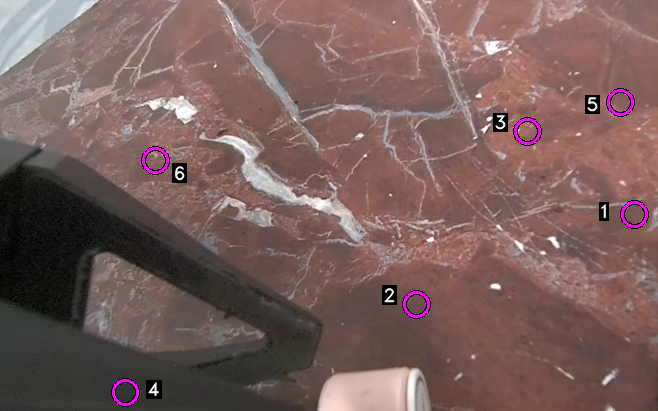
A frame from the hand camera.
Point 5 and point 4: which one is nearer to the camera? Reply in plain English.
Point 4.
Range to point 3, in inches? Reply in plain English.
Its depth is about 7.2 inches.
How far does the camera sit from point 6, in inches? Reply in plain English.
10.5 inches, roughly.
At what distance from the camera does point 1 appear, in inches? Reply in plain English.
Roughly 5.7 inches.
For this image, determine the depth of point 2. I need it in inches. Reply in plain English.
It's about 6.2 inches away.
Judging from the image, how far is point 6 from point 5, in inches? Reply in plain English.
Close to 9.2 inches.
